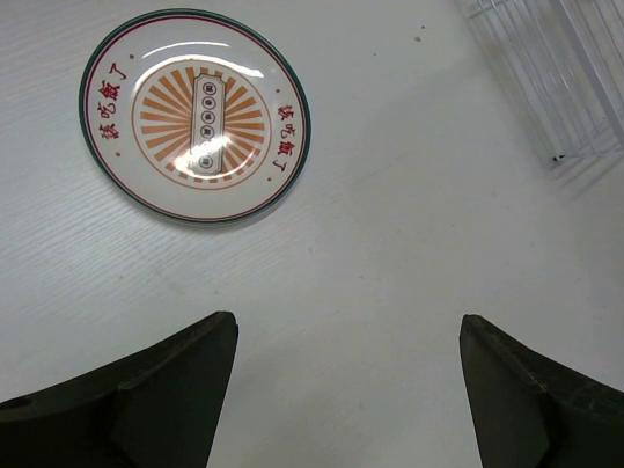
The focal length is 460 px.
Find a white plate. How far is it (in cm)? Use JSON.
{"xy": [193, 109], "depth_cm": 38.2}
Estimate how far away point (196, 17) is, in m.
0.38
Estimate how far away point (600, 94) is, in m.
0.41
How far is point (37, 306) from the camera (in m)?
0.34
